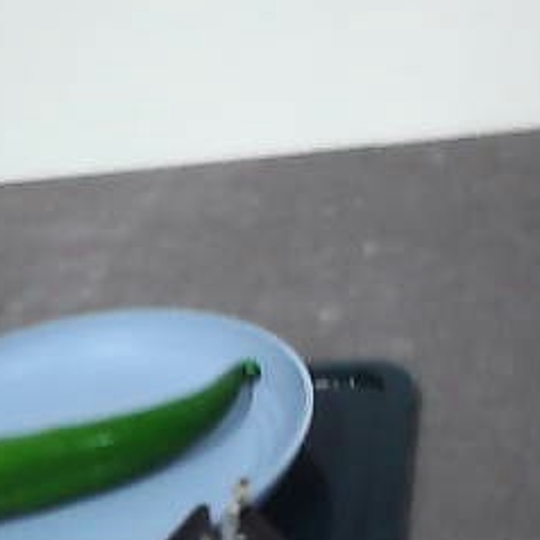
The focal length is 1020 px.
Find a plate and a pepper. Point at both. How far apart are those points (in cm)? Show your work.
Plate: at (23, 370), depth ≈ 48.6 cm
Pepper: at (64, 454), depth ≈ 39.6 cm
Offset across the image ≈ 4.4 cm
Depth offset = 48.6 − 39.6 = 9.0 cm
Total distance = √(offset across the image² + depth offset²) = √(4.4² + 9.0²) = 10.0 cm
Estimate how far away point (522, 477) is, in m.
0.38
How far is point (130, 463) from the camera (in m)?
0.41
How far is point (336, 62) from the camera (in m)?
0.72
